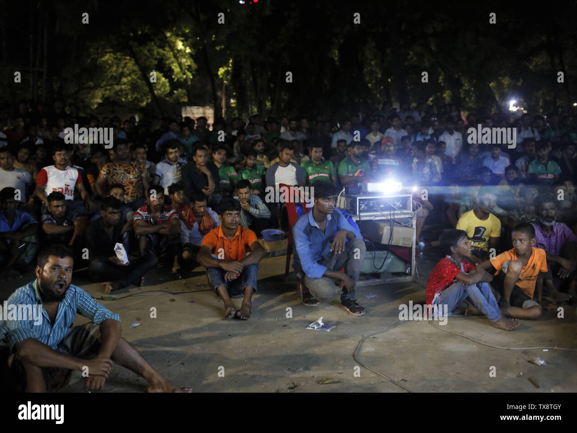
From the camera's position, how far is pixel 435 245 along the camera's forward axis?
8785 mm

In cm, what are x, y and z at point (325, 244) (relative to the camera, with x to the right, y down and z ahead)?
(40, 31, 630)

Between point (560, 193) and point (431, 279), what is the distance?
317 cm

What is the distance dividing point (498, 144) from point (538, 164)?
1.21 metres

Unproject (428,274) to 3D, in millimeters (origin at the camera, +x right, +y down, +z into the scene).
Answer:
(1785, 740, 7329)

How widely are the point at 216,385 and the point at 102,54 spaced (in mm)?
18994

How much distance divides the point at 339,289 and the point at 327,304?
541 mm

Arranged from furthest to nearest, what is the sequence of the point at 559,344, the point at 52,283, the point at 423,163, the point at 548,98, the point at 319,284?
the point at 548,98 > the point at 423,163 > the point at 319,284 > the point at 559,344 > the point at 52,283

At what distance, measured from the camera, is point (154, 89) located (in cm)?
2257

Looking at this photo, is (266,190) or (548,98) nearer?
(266,190)

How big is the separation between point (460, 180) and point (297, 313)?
5133 millimetres

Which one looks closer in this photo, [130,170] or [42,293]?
[42,293]

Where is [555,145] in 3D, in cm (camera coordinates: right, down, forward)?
(518, -138, 1115)

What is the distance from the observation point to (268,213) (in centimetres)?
848

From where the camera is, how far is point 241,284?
6200 mm

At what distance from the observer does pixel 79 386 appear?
424 cm

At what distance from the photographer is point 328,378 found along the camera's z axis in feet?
14.2

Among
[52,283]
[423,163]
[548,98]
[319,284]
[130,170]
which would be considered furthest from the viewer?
[548,98]

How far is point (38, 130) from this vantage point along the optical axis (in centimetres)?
1069

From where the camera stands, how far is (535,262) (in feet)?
19.5

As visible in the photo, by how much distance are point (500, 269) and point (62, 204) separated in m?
5.34

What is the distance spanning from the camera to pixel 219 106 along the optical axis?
19.1m

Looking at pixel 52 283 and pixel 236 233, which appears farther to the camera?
pixel 236 233
